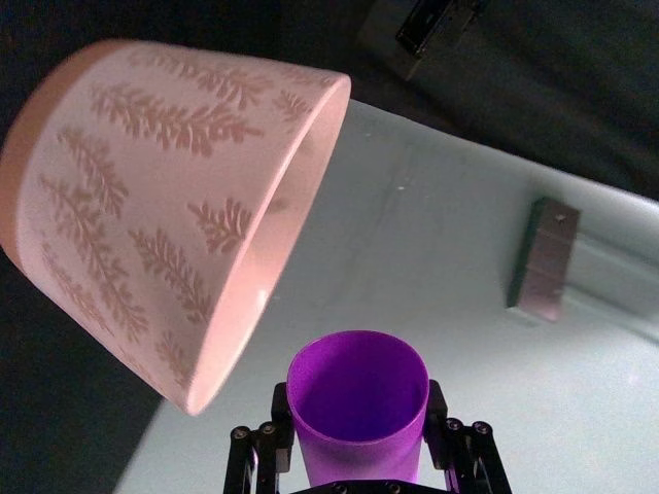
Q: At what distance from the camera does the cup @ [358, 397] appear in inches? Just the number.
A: 6.7
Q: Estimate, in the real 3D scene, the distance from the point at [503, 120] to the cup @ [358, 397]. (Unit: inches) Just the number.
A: 31.8
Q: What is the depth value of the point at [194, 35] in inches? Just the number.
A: 7.2
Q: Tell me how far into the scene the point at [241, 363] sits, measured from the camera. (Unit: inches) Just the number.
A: 28.4
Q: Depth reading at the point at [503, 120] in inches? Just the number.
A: 32.5
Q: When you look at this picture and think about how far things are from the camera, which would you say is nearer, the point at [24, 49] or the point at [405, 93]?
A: point at [24, 49]
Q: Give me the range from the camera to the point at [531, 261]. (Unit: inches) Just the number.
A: 32.1
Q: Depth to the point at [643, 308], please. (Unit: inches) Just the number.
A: 33.5
